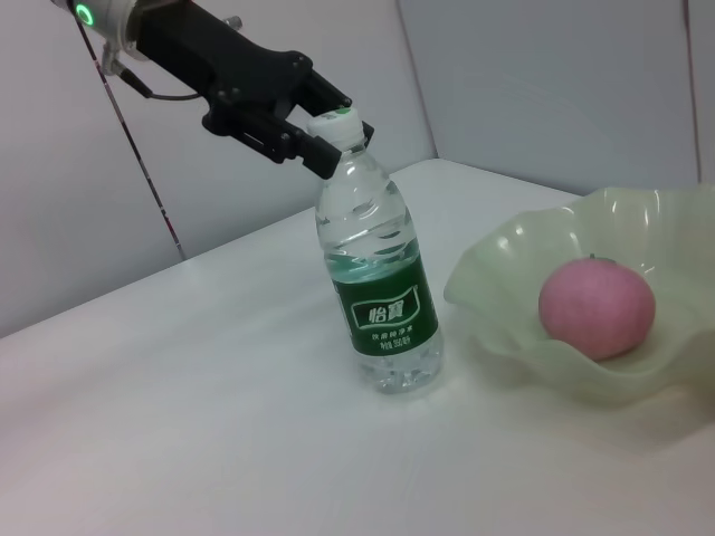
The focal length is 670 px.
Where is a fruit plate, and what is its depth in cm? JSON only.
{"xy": [659, 233], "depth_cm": 48.8}
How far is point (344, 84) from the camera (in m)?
0.847
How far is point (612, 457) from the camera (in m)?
0.355
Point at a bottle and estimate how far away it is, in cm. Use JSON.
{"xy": [365, 229], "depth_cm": 40.1}
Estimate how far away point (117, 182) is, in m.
0.801
